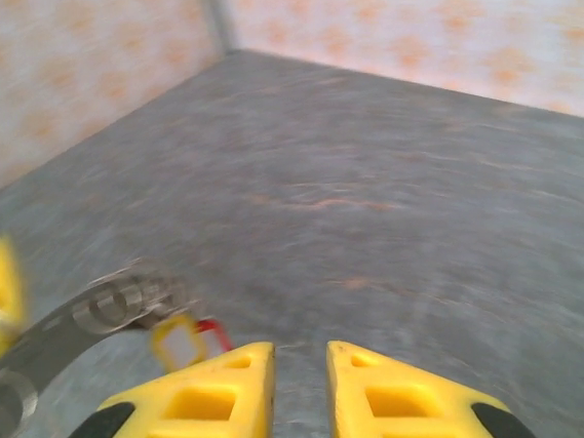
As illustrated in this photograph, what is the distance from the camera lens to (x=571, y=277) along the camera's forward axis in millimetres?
323

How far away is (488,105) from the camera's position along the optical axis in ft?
1.690

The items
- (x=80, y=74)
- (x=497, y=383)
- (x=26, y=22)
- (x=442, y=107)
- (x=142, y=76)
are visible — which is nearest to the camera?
(x=497, y=383)

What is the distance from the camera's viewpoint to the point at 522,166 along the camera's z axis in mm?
422

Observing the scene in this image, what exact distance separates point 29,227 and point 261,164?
31.2cm

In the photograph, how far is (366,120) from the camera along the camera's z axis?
0.543 metres

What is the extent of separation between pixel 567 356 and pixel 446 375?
0.085 meters

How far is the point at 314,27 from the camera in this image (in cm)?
68.1

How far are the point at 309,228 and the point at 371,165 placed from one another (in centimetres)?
11.8

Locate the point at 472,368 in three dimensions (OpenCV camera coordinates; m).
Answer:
(0.131, 0.109, 0.289)

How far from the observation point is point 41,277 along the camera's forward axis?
1.481 feet

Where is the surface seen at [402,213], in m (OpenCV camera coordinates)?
(0.114, -0.005, 0.409)

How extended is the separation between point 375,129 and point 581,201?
24.7cm

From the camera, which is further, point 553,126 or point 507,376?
point 553,126

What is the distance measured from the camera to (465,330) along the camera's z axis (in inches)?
12.19

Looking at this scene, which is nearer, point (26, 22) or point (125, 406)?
point (125, 406)

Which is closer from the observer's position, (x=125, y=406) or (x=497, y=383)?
(x=125, y=406)

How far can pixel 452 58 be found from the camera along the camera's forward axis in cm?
54.5

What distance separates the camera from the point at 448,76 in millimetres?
565

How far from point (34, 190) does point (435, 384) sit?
65.7 centimetres

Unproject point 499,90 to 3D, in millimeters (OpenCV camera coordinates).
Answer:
(279, -173, 526)

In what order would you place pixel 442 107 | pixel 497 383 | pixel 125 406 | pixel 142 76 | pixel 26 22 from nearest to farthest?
pixel 125 406 → pixel 497 383 → pixel 442 107 → pixel 26 22 → pixel 142 76

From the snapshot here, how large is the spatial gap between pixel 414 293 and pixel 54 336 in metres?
0.270
